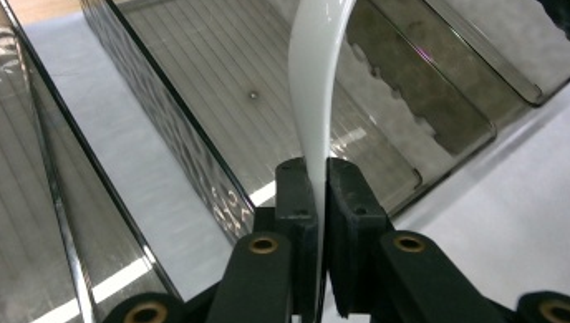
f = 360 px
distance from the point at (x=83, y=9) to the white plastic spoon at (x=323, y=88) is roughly 10.2 inches
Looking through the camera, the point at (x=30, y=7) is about 10.5 inches away.
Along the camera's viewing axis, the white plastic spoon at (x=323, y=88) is 3.7 inches out.
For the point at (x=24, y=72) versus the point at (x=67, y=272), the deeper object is the point at (x=24, y=72).
